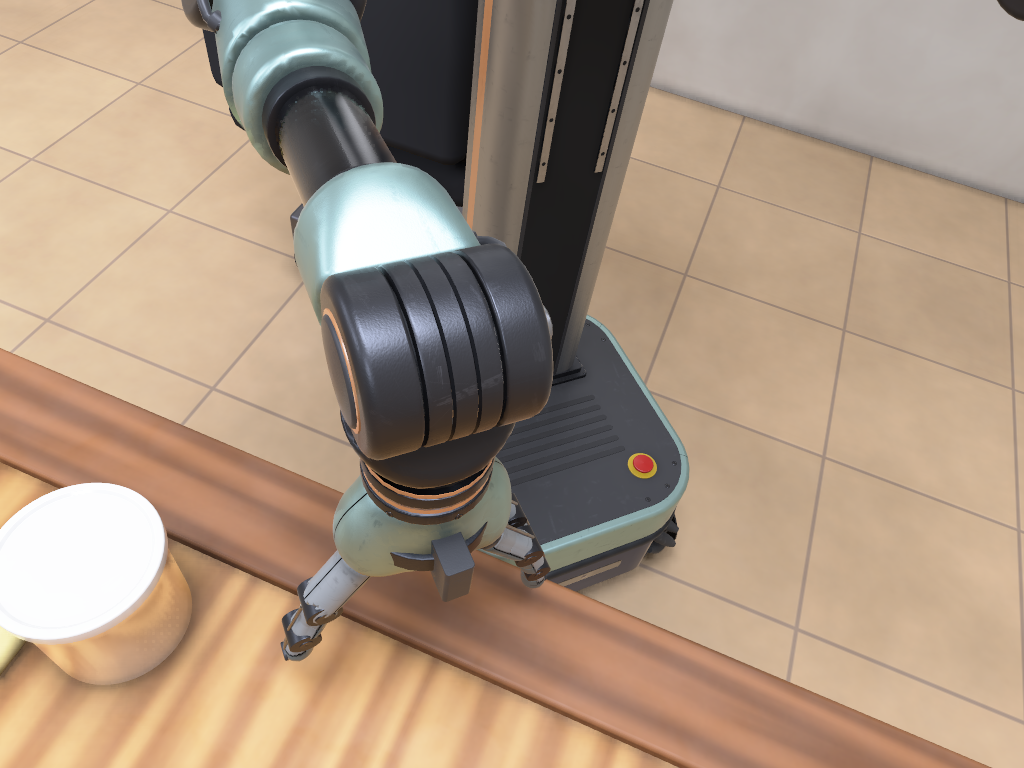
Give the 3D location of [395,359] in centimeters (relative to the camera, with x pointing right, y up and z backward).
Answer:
(-3.7, 0.8, -24.5)

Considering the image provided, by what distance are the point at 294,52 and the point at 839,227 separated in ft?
6.595

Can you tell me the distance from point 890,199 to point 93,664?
7.567ft

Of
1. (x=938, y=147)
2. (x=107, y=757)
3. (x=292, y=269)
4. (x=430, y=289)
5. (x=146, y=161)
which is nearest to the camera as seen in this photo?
(x=430, y=289)

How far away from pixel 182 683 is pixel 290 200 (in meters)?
1.605

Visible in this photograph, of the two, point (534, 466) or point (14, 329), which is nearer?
point (534, 466)

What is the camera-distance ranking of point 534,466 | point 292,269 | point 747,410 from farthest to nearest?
point 292,269, point 747,410, point 534,466

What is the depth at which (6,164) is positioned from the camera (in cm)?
187.4

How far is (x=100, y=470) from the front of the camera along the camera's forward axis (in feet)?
1.816

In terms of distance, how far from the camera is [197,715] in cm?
47.0

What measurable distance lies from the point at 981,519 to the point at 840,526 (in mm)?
310

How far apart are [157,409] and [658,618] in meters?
1.028

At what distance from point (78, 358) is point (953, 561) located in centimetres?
177.8

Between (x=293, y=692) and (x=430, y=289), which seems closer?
(x=430, y=289)

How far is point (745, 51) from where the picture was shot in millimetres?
2244

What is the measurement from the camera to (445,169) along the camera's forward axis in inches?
48.35

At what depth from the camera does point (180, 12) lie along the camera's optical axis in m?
2.390

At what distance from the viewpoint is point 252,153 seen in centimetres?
200.4

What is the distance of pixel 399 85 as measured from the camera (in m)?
1.077

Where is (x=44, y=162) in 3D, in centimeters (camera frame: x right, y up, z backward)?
(-116.0, 54.9, -189.3)

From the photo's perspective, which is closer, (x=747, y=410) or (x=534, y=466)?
(x=534, y=466)

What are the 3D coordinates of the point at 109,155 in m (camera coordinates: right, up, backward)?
(-1.021, 0.580, -1.937)

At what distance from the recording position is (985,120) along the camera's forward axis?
2135 mm
